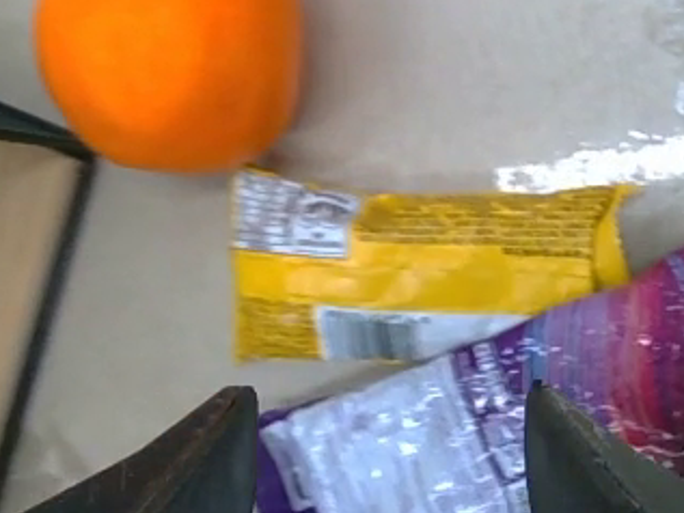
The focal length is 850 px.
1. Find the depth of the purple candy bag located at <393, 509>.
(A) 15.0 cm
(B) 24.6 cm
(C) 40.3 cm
(B)
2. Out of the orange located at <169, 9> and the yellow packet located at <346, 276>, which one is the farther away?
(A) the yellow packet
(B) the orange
(A)
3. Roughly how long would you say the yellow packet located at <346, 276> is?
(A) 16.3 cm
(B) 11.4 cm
(B)
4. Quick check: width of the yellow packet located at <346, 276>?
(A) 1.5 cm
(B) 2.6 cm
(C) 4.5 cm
(C)
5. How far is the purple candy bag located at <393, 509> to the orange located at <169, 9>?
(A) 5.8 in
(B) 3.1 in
(A)
